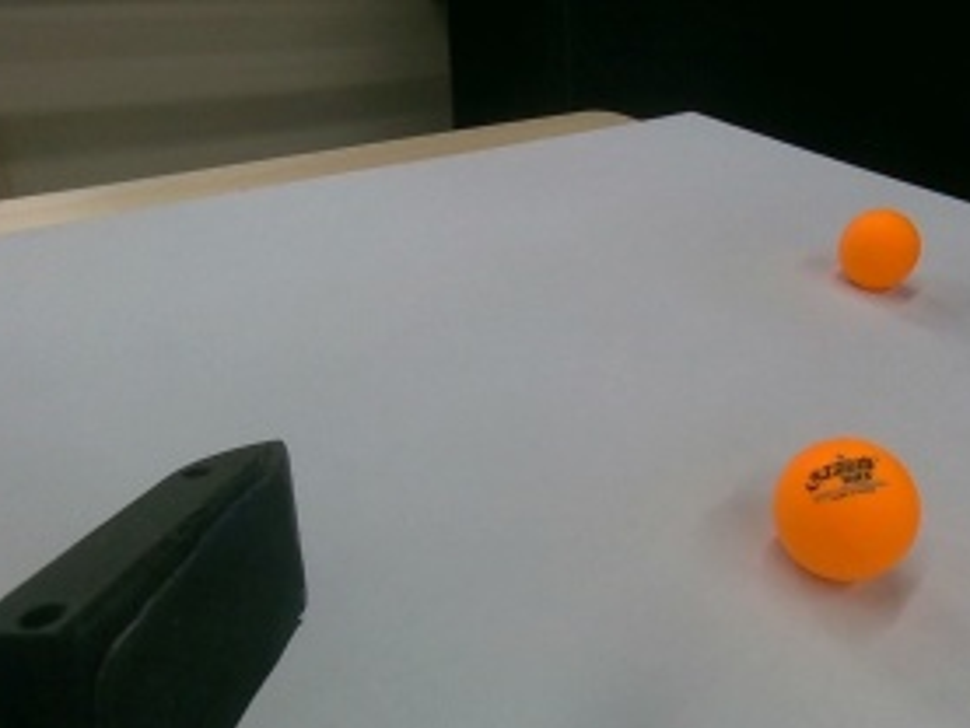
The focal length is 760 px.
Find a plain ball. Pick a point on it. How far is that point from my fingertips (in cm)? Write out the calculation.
Where the fingertips would meet: pixel (650, 470), depth: about 11.4 cm
Plain ball: pixel (880, 250), depth: about 37.4 cm
Forward = object depth - fingertip depth = 37.4 - 11.4 = 26.0 cm
Right of the fingertips: about 13.6 cm
Down from the fingertips: about -9.2 cm
Distance = sqrt(forward^2 + right^2 + down^2) = sqrt(26.0^2 + 13.6^2 + (-9.2)^2) = 30.8 cm
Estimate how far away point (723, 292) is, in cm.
37.3
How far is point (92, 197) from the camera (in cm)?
43.5
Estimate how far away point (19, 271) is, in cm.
31.4
